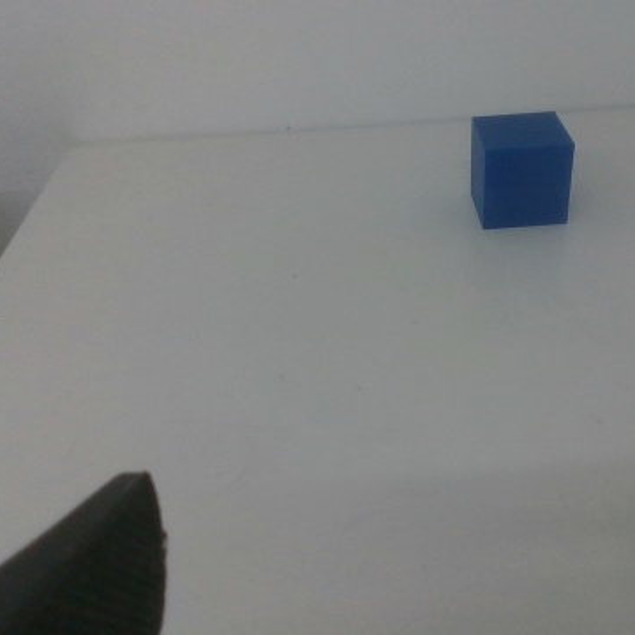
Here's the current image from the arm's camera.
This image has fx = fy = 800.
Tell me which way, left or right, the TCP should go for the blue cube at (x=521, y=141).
Right.
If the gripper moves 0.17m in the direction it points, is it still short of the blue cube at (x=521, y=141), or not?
Yep.
